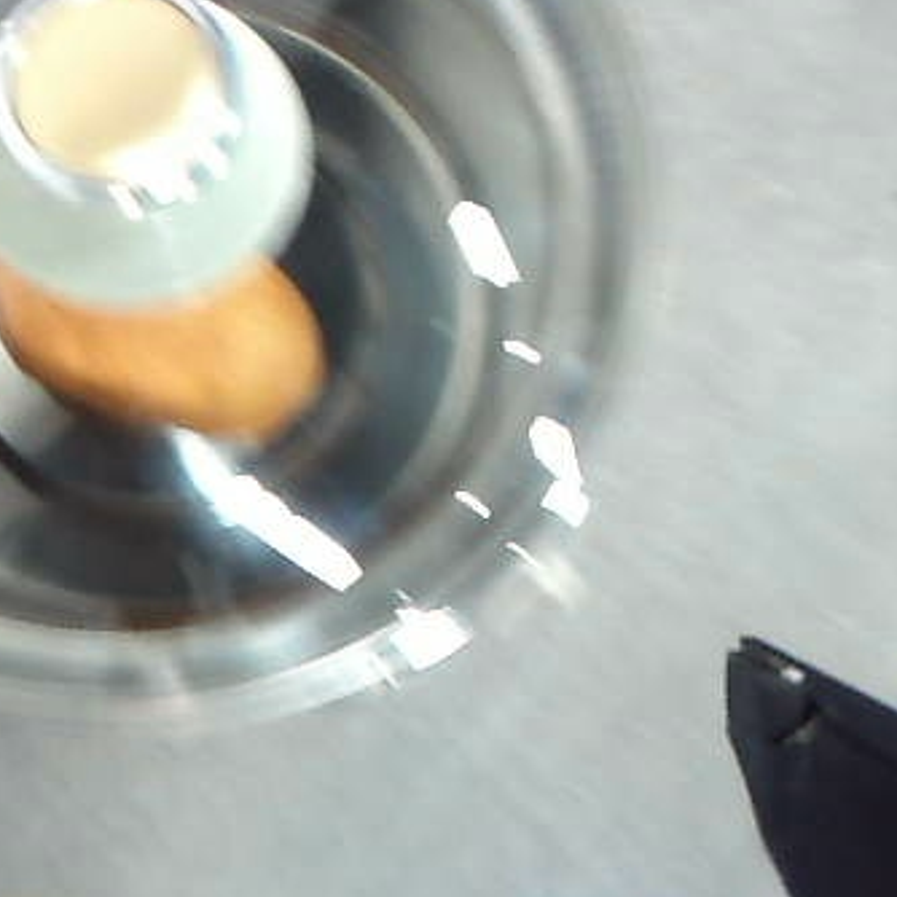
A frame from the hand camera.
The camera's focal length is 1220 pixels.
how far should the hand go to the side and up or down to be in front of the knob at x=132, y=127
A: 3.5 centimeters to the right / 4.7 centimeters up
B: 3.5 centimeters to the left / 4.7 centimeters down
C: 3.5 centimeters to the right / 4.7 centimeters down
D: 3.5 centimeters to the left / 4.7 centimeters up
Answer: D
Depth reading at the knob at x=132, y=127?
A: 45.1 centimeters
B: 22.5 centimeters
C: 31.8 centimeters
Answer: B
